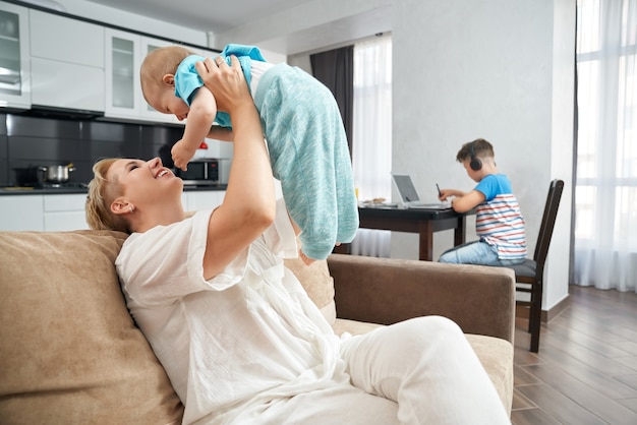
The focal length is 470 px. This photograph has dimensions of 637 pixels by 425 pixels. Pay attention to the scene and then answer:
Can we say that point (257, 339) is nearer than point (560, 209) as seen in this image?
Yes

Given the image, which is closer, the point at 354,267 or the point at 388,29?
the point at 354,267

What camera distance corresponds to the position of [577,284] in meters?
4.45

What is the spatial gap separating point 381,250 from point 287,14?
2.79 metres

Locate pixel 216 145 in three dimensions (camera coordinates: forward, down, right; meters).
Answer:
(5.70, -0.80, -1.23)

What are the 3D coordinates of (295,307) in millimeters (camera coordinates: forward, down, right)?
(1135, 229, -55)

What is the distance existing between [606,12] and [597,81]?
0.58 metres

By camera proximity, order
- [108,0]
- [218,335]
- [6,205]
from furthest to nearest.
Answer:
[108,0] > [6,205] > [218,335]

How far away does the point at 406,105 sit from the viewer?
13.1 ft

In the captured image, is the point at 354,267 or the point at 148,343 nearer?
the point at 148,343

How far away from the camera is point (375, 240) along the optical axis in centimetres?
559

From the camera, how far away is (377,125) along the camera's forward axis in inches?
213

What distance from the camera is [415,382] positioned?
898mm

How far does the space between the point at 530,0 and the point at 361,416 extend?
11.0 ft

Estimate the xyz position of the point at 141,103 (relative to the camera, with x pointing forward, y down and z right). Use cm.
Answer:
(465, -108, -174)

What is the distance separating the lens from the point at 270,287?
3.63ft

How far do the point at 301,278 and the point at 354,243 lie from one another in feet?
13.8

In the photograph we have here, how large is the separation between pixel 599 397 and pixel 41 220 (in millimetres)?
3789

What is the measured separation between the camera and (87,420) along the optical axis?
2.83 ft

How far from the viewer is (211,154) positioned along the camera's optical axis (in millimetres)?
5652

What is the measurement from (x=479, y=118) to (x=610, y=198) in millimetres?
1587

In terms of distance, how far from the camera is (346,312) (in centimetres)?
190

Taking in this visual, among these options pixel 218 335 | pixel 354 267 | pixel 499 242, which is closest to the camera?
pixel 218 335
